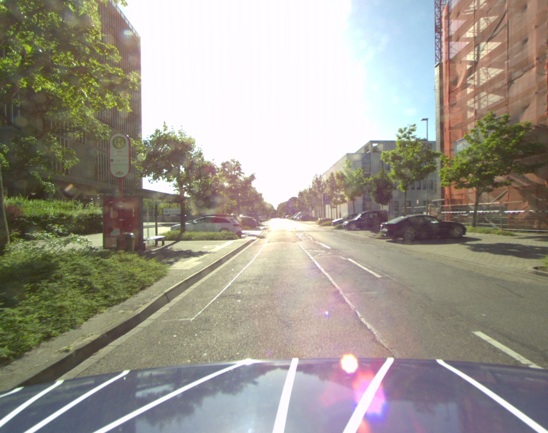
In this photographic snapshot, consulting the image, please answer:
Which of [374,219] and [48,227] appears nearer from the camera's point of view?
[48,227]

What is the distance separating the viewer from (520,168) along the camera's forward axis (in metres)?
15.1

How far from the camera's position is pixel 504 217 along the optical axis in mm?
19204

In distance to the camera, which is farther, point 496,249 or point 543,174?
point 543,174

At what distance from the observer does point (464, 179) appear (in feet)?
60.4

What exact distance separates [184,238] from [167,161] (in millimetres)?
4368

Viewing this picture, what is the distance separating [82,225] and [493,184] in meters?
27.2

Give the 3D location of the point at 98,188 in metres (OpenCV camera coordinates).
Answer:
(-21.68, -3.51, 36.93)

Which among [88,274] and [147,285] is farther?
[147,285]

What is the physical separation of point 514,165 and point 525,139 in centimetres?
146

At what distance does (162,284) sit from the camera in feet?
21.8

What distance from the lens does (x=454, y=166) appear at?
56.3ft

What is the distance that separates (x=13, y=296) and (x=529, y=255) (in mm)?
13896

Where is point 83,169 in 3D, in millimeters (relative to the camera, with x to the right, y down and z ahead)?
(-20581, -5136, 32519)

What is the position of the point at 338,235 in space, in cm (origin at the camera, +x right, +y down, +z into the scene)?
(505, 150, 2151)

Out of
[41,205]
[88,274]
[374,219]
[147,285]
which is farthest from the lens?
[374,219]

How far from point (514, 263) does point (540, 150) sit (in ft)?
35.0

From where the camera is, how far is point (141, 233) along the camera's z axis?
33.6ft

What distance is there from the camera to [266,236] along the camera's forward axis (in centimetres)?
2190

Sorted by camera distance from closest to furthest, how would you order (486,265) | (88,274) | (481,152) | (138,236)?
1. (88,274)
2. (486,265)
3. (138,236)
4. (481,152)

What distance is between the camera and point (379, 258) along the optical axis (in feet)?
32.6

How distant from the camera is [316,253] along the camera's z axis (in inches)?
468

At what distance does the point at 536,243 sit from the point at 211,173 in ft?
55.7
